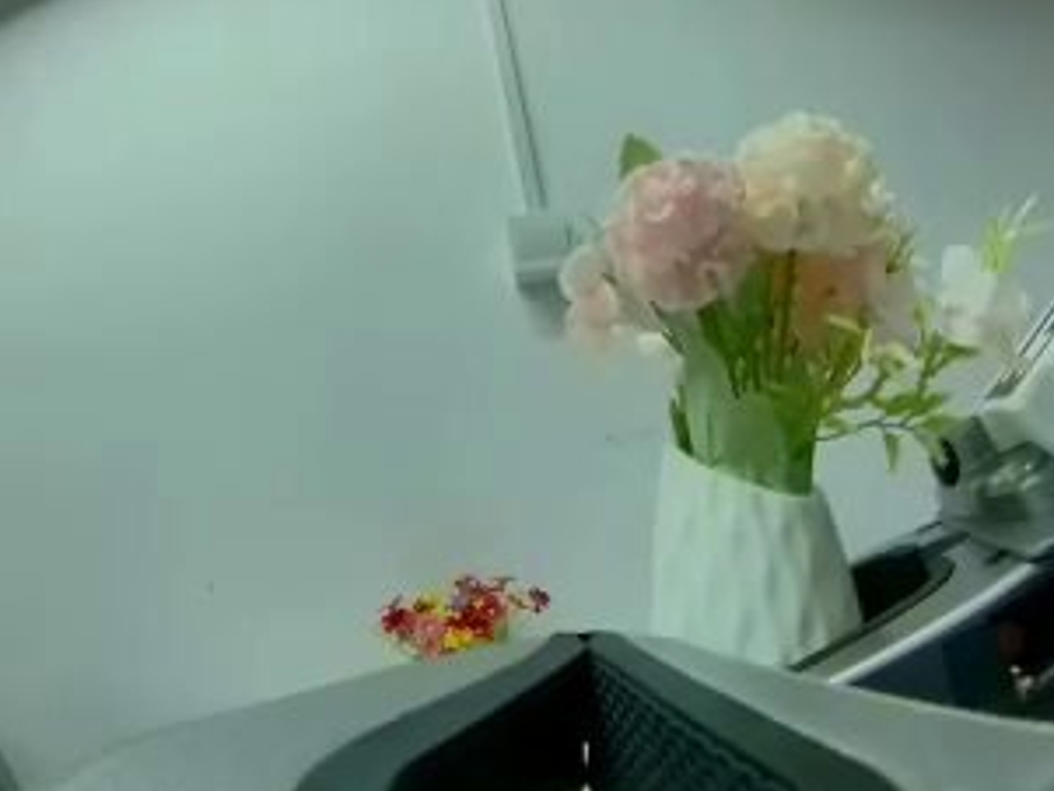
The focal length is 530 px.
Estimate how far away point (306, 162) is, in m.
0.693
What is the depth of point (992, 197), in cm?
87.2
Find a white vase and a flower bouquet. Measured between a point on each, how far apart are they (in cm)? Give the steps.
White vase: pixel (751, 568), depth ≈ 14.9 cm
Flower bouquet: pixel (477, 610), depth ≈ 53.2 cm
Gap in the image plane ≈ 26.2 cm
Depth gap = 53.2 − 14.9 = 38.3 cm
Straight-line distance = √(gap in the image plane² + depth gap²) = √(26.2² + 38.3²) = 46.4 cm
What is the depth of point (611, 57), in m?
0.794
